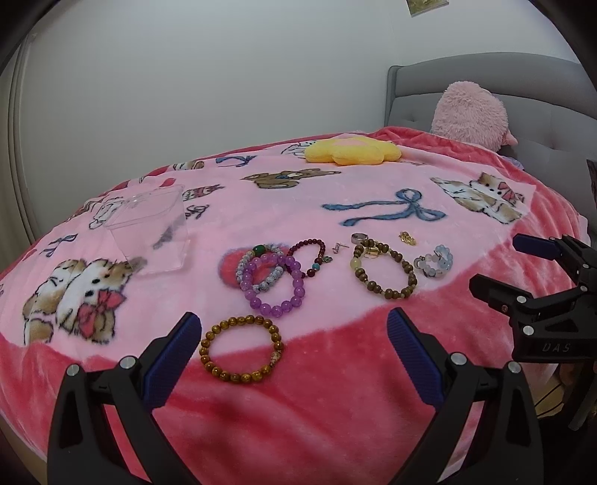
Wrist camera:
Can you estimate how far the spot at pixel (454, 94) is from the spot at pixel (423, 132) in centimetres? Roughly 25.9 centimeters in a straight line.
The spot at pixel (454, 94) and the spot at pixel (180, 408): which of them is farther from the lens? The spot at pixel (454, 94) is the farther one.
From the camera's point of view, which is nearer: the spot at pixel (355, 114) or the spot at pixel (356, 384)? The spot at pixel (356, 384) is closest.
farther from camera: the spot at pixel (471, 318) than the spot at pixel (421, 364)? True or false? True
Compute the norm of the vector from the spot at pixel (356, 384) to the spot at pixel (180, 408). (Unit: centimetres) Approximately 12.3 centimeters.
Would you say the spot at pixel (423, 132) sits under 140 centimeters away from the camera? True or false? True
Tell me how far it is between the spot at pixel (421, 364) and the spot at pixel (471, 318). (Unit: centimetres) approx 14.2 centimeters
